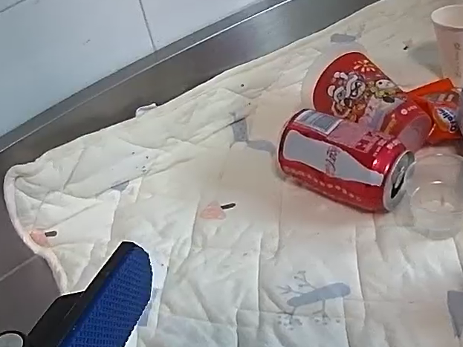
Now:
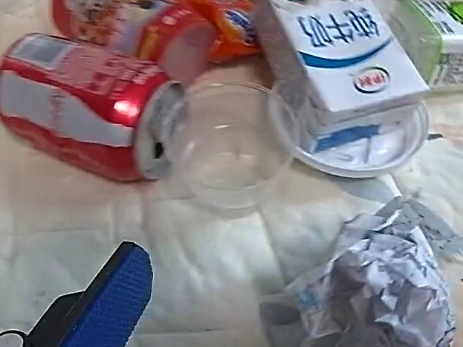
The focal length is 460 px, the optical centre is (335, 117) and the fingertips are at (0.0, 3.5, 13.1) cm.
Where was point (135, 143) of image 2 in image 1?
[384, 185]
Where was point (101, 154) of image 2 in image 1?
[360, 190]
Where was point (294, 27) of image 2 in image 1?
out of view
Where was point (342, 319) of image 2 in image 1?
out of view
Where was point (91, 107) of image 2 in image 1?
[358, 160]
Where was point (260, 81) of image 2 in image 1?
[460, 155]
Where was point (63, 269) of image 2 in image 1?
[318, 260]
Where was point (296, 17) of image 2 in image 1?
out of view
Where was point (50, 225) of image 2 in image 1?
[308, 234]
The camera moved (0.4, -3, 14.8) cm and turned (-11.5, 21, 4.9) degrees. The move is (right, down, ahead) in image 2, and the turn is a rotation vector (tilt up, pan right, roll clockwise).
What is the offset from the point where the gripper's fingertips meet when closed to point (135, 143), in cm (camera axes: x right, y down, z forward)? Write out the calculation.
Same point in image 1: (384, 185)
Lens distortion: too large to triangulate
Depth by eye ≈ 20.9 cm
Right of the camera ≈ -9.8 cm
Down from the camera ≈ 1.3 cm
Offset = (right, down, depth) - fingertips = (-9.8, 1.3, 20.9) - (0.0, 3.5, 13.1) = (-9.8, -2.2, 7.8) cm
Is that point where the fingertips would close? no
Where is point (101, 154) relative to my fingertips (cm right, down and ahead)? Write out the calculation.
Same point in image 1: (360, 190)
Lens distortion: too large to triangulate
Depth by eye ≈ 21.2 cm
Right of the camera ≈ -12.0 cm
Down from the camera ≈ 1.9 cm
Offset = (right, down, depth) - fingertips = (-12.0, 1.9, 21.2) - (0.0, 3.5, 13.1) = (-12.0, -1.6, 8.1) cm
Is that point where the fingertips would close? no
